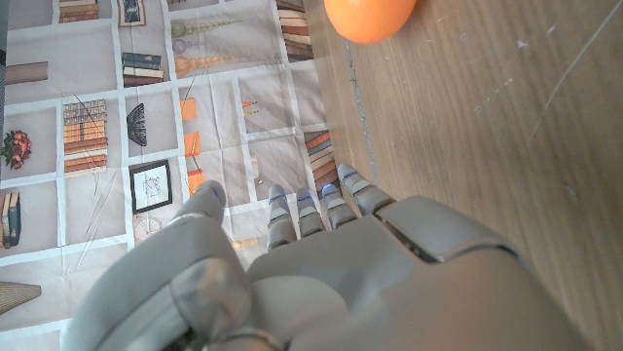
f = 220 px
Work out how far point [524, 151] is from the camera's viewpoint. In centimetres, please.
11.9

Looking at this photo, what's the depth of point [396, 150] in centimetres?
25.5

What's the distance to point [406, 165] from the camera position in centimetres?
23.9

What's the additional depth of point [280, 171] compared with point [350, 30] in centimetres?
38.5

Distance of point [406, 165] relative to point [396, 150] in centimetres?
2.4

For this image, determine the depth of point [134, 39]. In centimetres, please.
61.2

